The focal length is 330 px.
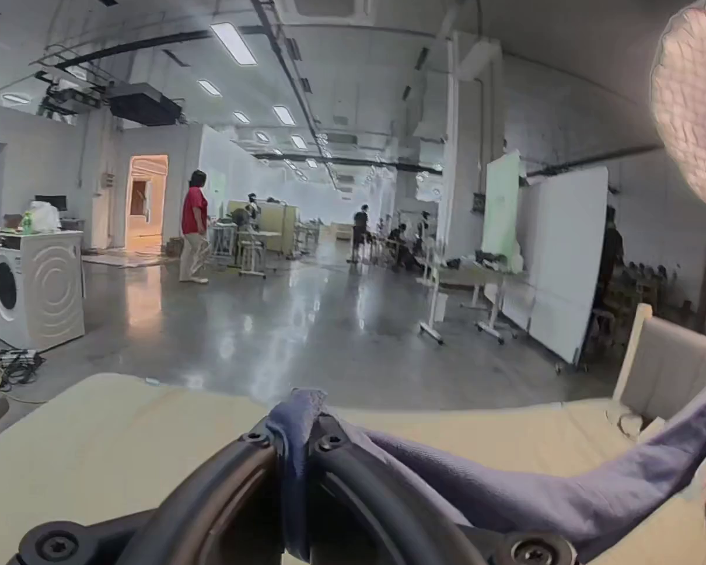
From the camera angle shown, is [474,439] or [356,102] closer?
[474,439]

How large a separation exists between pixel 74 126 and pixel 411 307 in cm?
767.9

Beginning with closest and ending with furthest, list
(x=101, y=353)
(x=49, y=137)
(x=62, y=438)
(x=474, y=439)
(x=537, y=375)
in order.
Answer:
1. (x=62, y=438)
2. (x=474, y=439)
3. (x=101, y=353)
4. (x=537, y=375)
5. (x=49, y=137)

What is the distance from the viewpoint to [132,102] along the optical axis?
4.807 m

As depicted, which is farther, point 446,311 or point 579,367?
point 446,311

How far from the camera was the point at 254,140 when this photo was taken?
23.039 ft

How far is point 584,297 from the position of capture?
2515 millimetres

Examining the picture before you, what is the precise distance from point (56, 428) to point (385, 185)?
23.836 ft

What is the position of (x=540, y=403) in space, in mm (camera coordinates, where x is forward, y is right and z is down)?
(2004, 1319, 829)

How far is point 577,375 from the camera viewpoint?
8.122ft

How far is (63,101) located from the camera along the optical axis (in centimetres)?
415.7

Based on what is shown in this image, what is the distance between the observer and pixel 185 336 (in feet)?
8.287

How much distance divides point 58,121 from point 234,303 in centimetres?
586.3

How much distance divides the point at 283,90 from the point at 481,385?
269.54 inches

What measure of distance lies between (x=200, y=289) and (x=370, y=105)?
220.92 inches

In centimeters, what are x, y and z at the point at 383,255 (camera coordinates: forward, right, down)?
(717.9, 65.8, -58.5)

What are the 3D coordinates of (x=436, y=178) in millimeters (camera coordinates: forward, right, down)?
(7139, 1912, -2308)

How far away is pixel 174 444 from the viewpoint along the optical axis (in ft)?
2.143

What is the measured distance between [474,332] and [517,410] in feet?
8.777

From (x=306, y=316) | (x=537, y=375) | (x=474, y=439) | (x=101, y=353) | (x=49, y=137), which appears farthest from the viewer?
(x=49, y=137)

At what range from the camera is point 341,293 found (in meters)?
4.855

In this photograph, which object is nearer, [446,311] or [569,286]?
[569,286]

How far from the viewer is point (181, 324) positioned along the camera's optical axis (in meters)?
2.748
